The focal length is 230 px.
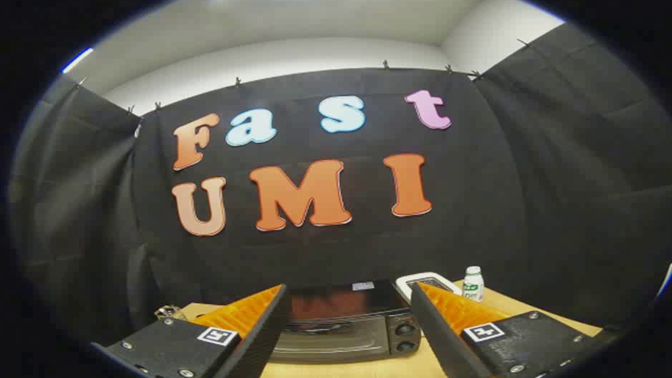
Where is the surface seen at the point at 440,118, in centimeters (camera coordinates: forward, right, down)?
(102.1, 51.1, -41.3)

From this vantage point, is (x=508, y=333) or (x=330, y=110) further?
(x=330, y=110)

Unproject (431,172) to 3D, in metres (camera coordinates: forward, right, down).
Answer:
(0.949, 0.415, -0.089)

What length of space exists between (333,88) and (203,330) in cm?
118.1

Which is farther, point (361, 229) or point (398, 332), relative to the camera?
point (361, 229)

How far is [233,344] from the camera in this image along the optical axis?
64 millimetres

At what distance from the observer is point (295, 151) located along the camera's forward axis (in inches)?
37.85

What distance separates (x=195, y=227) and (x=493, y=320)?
3.635ft

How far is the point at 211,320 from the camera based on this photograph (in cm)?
8.5

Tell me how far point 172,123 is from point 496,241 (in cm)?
180.9

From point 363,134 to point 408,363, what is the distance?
0.955m

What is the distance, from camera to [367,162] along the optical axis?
95.2cm

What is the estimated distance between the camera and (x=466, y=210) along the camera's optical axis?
2.979ft

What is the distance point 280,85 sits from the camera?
1062 mm

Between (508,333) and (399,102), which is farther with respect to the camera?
(399,102)

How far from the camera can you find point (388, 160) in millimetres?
955

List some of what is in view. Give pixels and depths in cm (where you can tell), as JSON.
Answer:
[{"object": "toaster oven", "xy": [347, 330]}, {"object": "small white bottle", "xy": [473, 284], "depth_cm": 48.4}]

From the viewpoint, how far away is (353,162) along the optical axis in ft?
3.121
